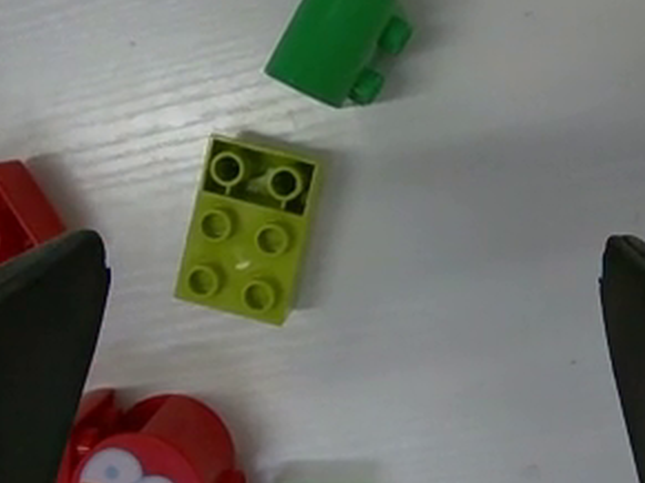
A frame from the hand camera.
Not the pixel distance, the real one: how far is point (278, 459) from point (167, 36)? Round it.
13 centimeters.

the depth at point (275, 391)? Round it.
27 centimeters.

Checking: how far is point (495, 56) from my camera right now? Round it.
24 centimeters.

